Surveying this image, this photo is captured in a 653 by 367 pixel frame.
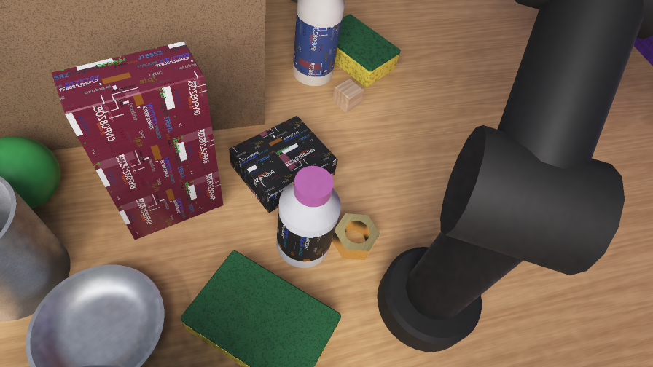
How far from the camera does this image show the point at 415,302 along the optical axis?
1.156ft

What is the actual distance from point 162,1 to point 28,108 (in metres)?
0.167

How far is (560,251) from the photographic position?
220 millimetres

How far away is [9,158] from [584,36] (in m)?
0.418

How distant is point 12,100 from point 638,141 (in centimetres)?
70.1

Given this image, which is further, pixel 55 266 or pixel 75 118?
pixel 55 266

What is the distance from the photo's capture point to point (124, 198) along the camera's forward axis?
0.344 m

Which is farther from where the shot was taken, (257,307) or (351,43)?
(351,43)

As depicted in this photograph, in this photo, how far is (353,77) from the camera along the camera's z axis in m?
0.552

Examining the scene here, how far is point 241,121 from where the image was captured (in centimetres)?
48.0

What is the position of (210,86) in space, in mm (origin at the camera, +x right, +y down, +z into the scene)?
(-115, -96, 426)

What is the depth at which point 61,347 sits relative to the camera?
33.6 centimetres

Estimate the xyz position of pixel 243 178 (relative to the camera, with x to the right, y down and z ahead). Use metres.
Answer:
(-0.085, -0.006, 0.441)

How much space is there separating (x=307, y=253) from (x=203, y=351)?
116 millimetres

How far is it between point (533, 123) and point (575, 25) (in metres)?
0.052

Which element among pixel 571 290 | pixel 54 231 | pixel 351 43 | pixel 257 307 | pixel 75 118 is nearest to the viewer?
pixel 75 118

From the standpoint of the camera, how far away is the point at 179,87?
0.934 feet

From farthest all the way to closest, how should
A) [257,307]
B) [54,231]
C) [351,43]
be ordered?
[351,43] > [54,231] > [257,307]

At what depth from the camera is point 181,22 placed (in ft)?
1.183

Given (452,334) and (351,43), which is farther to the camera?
(351,43)

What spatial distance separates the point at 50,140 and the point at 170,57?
8.70 inches

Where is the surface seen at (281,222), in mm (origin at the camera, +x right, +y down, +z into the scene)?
(-37, 32, 356)

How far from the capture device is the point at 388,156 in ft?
1.607
